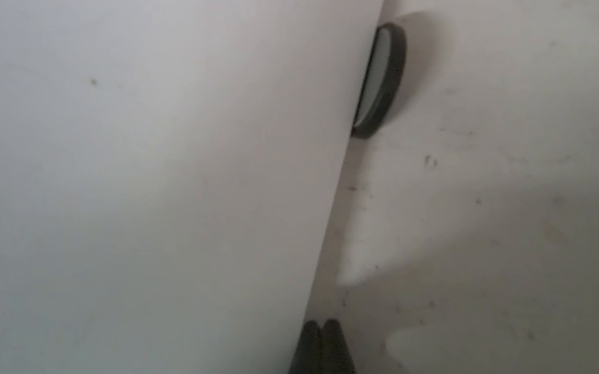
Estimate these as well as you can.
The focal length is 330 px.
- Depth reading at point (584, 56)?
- 7.4 cm.
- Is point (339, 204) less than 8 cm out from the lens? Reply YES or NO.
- NO.
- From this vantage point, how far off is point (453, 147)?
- 8.6 cm.
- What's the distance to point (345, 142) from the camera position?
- 9.5 cm.
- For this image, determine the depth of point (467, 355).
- 8.7 cm.
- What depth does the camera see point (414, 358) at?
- 9.3 cm.
